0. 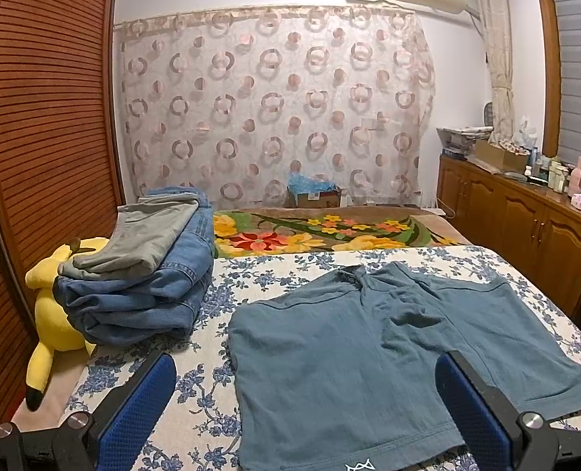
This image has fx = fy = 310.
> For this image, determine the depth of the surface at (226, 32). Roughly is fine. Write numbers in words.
One hundred seventy-nine centimetres
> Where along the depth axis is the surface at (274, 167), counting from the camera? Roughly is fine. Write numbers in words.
Two hundred sixteen centimetres
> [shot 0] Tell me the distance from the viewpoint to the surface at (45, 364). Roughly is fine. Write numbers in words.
Forty-eight centimetres
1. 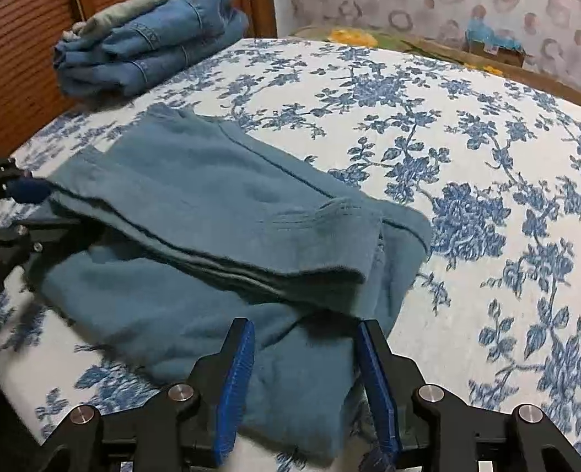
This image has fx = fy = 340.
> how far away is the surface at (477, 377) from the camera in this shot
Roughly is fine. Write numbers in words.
Twelve centimetres
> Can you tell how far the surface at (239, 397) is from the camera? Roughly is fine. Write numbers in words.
Nine centimetres
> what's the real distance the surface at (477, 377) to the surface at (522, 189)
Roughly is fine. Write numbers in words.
Fourteen centimetres
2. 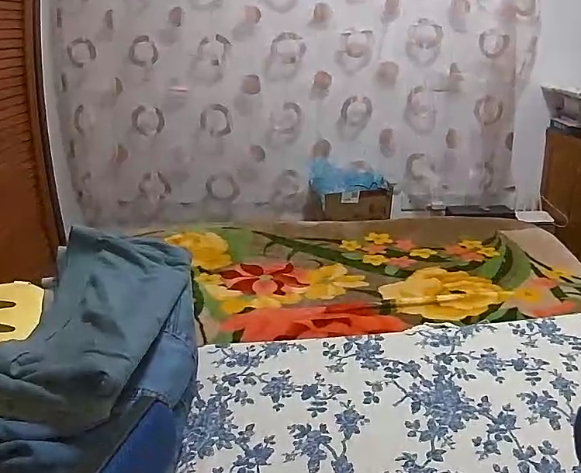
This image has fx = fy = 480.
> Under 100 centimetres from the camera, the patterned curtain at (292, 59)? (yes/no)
No
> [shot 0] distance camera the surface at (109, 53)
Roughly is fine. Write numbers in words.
One hundred one centimetres
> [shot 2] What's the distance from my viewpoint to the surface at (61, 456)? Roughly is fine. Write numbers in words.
Thirty centimetres
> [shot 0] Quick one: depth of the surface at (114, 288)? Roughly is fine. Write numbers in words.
Thirty centimetres
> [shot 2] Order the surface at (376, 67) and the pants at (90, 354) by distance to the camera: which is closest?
The pants at (90, 354)
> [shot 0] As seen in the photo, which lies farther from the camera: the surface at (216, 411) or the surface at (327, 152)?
The surface at (327, 152)
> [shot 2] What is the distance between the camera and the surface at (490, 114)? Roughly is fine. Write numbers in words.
Two hundred seven centimetres
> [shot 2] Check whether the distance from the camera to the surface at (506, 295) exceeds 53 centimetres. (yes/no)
Yes
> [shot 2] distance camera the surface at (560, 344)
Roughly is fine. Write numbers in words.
Forty-eight centimetres
